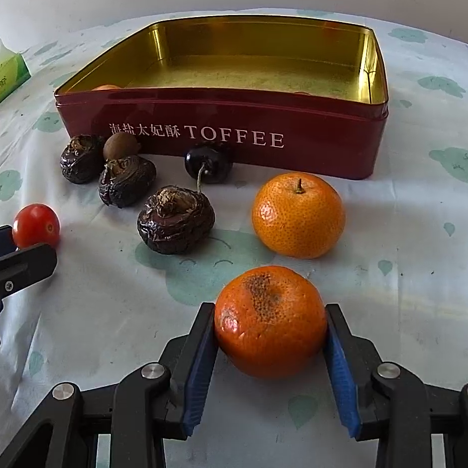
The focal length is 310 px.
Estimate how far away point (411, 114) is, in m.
0.228
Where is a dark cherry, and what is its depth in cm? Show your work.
Pixel: (214, 156)
Edges: (208, 142), (208, 183)
Size in the image = 183 - 142 = 41 px
Actual size ~ 2.3 cm
Distance from the camera = focal length * actual size / size in the image = 310 * 2.3 / 41 = 17.4 cm
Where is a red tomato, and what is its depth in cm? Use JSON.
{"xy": [35, 224], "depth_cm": 13.6}
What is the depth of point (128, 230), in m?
0.159
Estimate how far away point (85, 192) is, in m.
0.179
